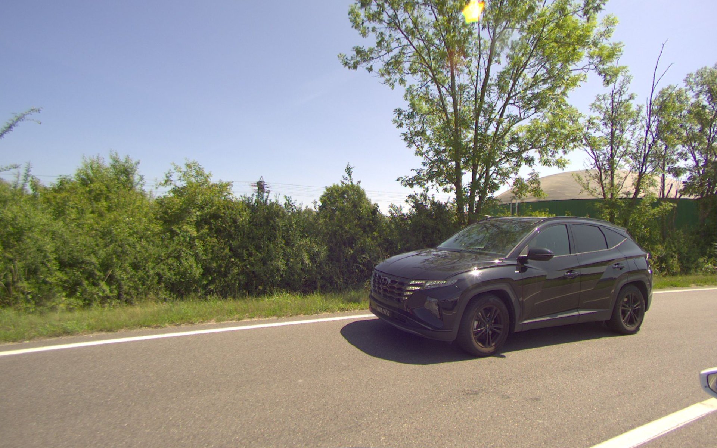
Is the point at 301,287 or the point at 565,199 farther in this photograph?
the point at 565,199

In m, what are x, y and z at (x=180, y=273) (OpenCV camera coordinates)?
(-3.54, 0.89, 7.20)

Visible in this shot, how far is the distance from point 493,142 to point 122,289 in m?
9.48

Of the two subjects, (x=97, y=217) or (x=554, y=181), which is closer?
(x=97, y=217)

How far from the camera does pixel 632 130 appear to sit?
1322 cm

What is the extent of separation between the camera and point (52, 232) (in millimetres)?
6772

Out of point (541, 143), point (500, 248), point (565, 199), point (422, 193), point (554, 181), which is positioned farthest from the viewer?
point (554, 181)

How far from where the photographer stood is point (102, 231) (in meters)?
6.81

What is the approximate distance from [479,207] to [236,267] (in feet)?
22.8

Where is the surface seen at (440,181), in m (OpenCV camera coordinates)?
(2.60, -1.44, 12.11)

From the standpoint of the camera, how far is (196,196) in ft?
27.5

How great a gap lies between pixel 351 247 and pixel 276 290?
6.79 ft

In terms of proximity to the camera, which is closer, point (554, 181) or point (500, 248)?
point (500, 248)

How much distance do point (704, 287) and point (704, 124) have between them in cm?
931

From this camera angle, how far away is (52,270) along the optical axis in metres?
6.23

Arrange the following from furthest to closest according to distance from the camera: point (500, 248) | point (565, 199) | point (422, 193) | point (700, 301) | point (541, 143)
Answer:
point (565, 199) > point (541, 143) > point (422, 193) > point (700, 301) > point (500, 248)

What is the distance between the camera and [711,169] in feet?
49.9

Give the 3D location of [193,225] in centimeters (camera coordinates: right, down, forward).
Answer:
(-377, -3, 827)

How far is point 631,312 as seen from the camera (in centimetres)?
540

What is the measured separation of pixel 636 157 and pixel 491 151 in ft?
23.0

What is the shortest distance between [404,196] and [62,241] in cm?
787

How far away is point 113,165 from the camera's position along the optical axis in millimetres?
11971

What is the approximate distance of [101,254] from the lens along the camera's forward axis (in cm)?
668
